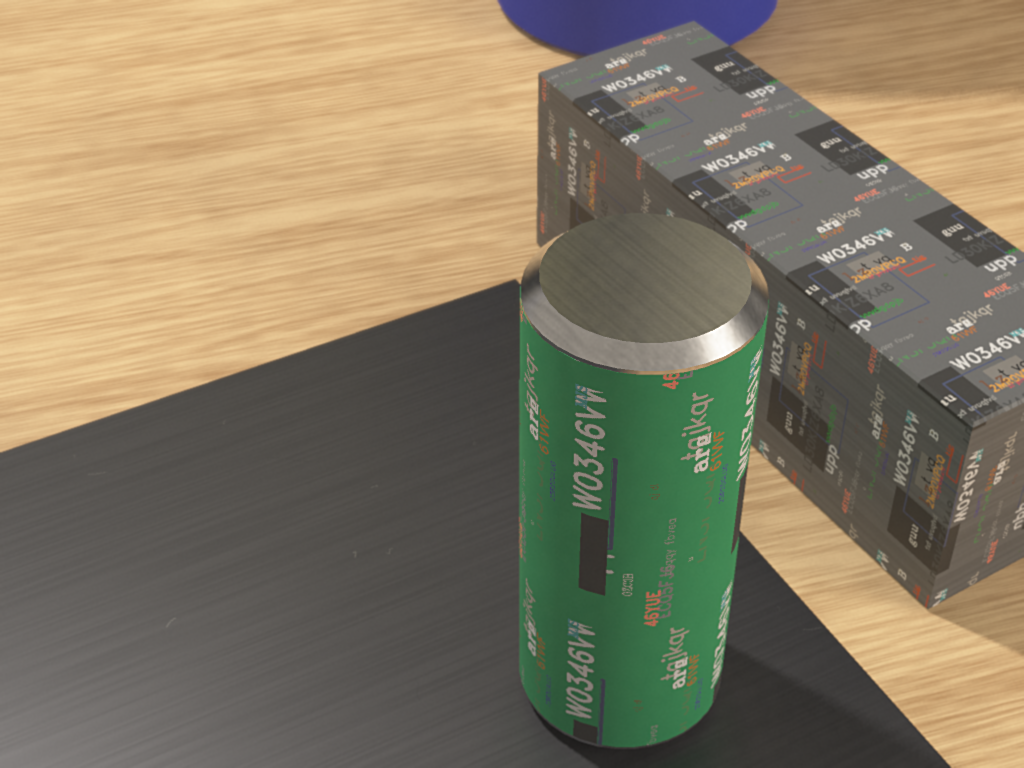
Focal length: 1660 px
Query: For this image, determine the depth of the box at (x=848, y=291).
Result: Maybe 45.1 cm.
Query: I wonder if the can at (x=633, y=471) is further away from the camera than the spot at pixel (x=932, y=281).
Result: No.
Query: Now determine: the spot at pixel (x=761, y=174) or the spot at pixel (x=331, y=29), which is farther from the camera?
Result: The spot at pixel (x=331, y=29), by depth.
Query: Which is the more faraway one, the spot at pixel (x=997, y=172) or the spot at pixel (x=905, y=306)?
Result: The spot at pixel (x=997, y=172), it's more distant.
Query: Estimate the real-world distance between the box at (x=848, y=291) and the spot at pixel (x=905, y=306).
Result: My estimate is 1.6 cm.
Query: distance camera the spot at pixel (x=1007, y=78)
Result: Roughly 66.8 cm from the viewpoint.
Query: Less than 30 cm between the lens and the spot at pixel (x=556, y=183)?
Result: No.
Query: Work out how far the can at (x=633, y=471) is from the spot at pixel (x=761, y=174).
Result: Straight line: 16.9 cm.
